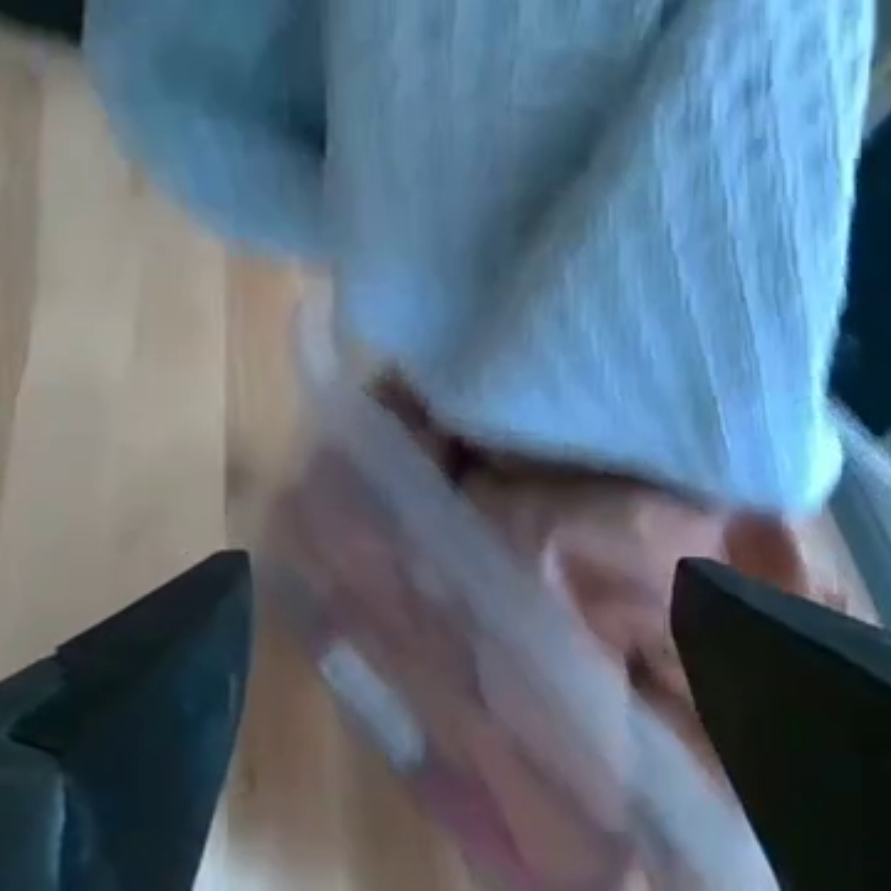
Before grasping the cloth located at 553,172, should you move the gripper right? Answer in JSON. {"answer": true}
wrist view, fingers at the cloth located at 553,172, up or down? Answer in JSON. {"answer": "up"}
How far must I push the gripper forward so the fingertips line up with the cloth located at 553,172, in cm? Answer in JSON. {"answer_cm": 6}
